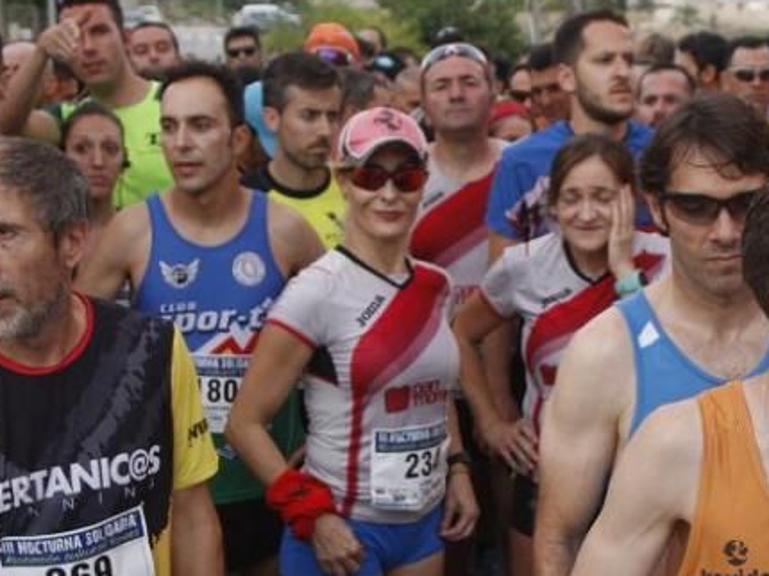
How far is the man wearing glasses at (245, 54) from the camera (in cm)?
1017.2
